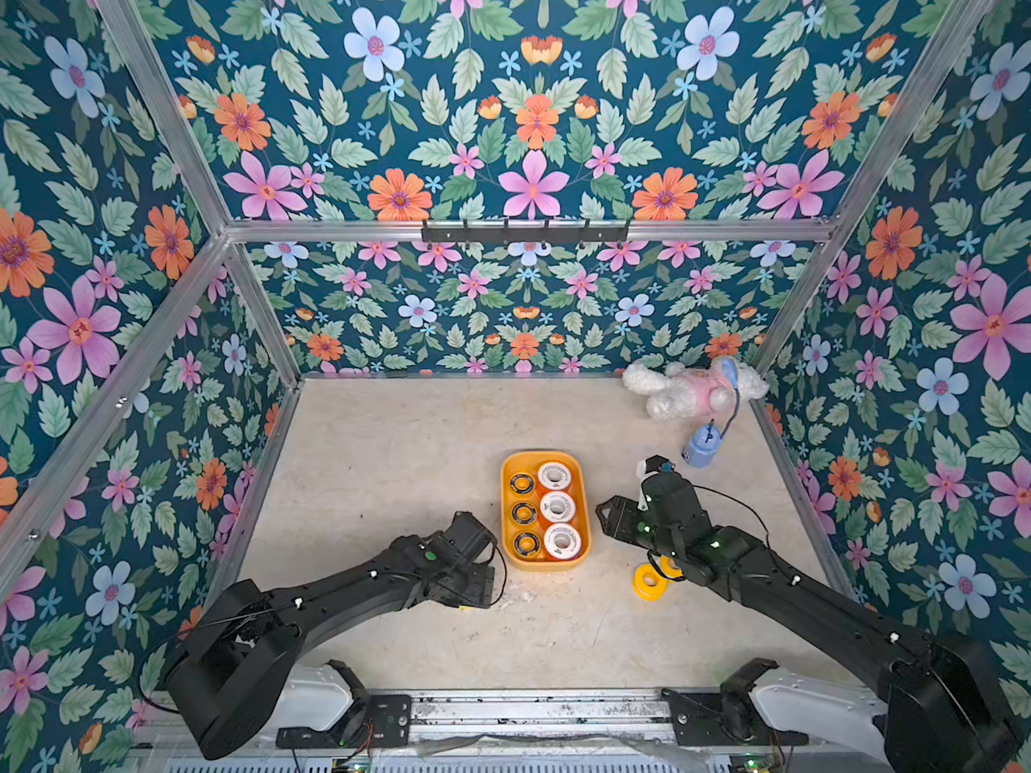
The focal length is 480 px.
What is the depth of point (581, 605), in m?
0.868
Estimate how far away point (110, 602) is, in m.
0.710
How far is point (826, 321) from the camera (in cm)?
100.8
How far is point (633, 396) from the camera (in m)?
1.160
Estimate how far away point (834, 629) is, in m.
0.480
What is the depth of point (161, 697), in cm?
78.4
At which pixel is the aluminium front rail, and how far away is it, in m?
(443, 721), 0.766 m
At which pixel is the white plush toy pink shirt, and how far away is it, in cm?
(673, 391), 105.7 cm
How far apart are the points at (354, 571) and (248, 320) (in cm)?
77.2
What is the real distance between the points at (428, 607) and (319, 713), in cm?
29.1
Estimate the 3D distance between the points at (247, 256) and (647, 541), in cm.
94.8
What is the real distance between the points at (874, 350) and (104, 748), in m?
1.396
